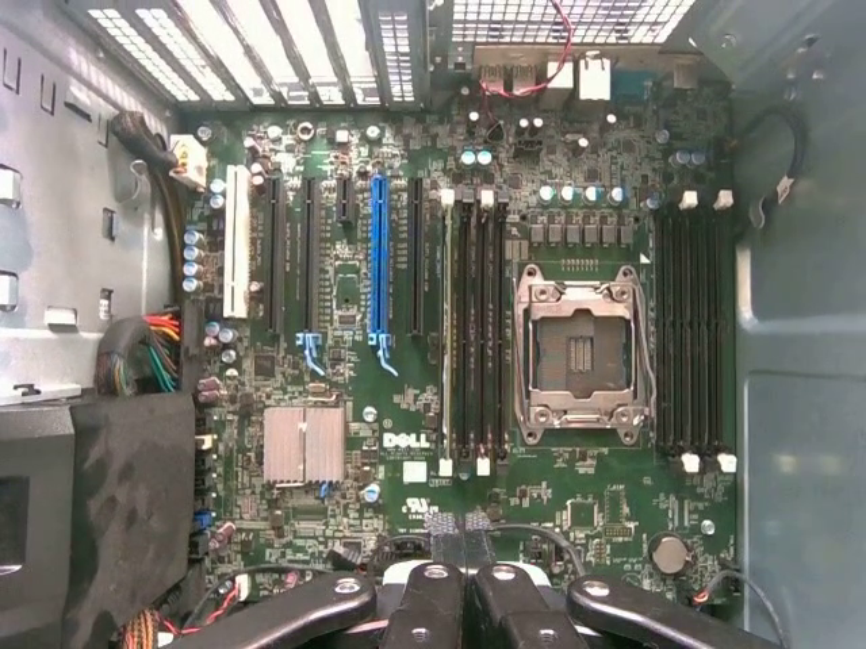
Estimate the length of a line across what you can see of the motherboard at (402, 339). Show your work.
Actual span ≈ 31.2 cm
Opposite edges: (196, 343), (730, 335)
Span in the image = √((730 - 196)² + (343 - 335)²) = 534 px
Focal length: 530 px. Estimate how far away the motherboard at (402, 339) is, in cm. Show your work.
Distance = focal length · actual span / span in the image = 530 · 31.2 / 534 = 31.0 cm
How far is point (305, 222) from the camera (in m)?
0.309
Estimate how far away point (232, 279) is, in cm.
30.1
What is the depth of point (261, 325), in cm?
31.4
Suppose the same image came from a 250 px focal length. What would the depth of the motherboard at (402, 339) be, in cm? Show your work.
Distance = focal length · actual span / span in the image = 250 · 31.2 / 534 = 14.6 cm
